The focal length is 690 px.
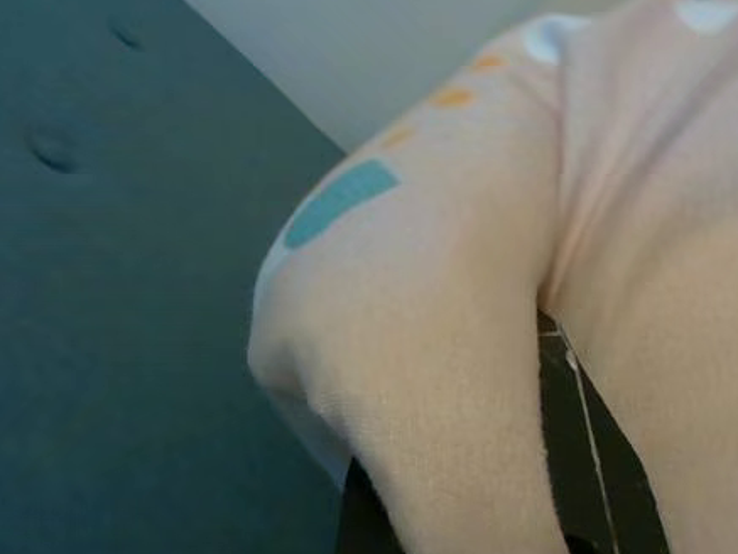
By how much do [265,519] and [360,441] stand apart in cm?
23.2

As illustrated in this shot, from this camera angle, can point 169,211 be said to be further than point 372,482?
Yes

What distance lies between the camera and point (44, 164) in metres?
0.319

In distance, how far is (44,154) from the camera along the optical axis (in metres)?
0.324

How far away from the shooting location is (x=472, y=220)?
0.089 m

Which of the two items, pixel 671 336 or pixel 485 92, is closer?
pixel 671 336

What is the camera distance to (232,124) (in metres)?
0.515

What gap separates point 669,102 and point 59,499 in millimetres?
206

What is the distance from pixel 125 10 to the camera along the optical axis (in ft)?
1.626

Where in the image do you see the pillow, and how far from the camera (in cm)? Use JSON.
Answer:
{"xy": [463, 357], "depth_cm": 6.8}

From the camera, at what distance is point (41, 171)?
31.6cm

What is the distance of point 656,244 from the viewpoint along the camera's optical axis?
3.98 inches

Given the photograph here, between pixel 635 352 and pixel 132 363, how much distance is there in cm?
23.0

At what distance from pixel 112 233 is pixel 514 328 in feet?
0.930

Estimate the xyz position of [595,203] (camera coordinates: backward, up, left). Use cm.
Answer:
(-10.8, 1.2, -3.7)

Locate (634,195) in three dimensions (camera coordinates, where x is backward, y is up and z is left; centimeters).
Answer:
(-10.7, 1.3, -4.3)

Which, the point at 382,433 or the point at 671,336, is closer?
the point at 382,433

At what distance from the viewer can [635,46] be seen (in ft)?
0.413
